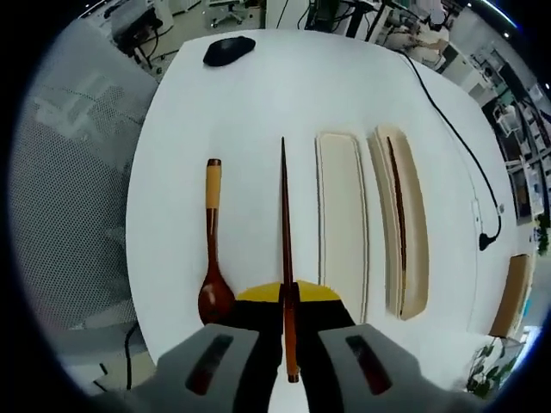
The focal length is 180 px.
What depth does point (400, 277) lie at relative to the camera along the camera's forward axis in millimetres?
170

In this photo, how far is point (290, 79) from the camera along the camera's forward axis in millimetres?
236

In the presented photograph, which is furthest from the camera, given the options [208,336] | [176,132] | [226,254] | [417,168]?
[417,168]

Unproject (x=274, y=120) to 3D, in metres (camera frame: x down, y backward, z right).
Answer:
(-0.105, -0.212, -0.011)

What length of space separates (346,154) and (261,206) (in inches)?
4.77

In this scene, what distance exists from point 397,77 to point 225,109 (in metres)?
0.39

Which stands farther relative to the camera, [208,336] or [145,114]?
[145,114]

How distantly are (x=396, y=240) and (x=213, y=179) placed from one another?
0.22 m

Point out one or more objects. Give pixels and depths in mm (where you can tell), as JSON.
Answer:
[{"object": "thin dark-red wooden chopstick", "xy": [285, 249]}, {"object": "white desk", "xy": [258, 103], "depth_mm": 217}]

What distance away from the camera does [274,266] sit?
0.565 ft

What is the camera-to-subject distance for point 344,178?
0.20 m

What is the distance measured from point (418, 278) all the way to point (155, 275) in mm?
322

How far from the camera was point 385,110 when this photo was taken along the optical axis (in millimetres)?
242

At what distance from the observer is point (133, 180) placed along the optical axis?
0.576ft

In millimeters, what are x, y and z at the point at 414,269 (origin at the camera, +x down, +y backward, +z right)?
(86, -176, 169)

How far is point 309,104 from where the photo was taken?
8.83 inches

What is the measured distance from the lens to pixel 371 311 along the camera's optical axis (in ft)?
0.55

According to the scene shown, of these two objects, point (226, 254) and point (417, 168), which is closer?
point (226, 254)
